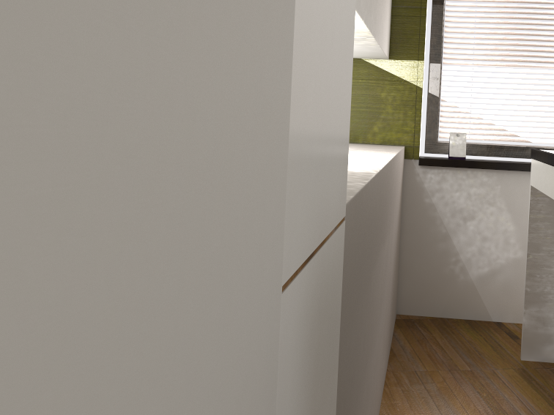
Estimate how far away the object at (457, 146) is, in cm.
414.0
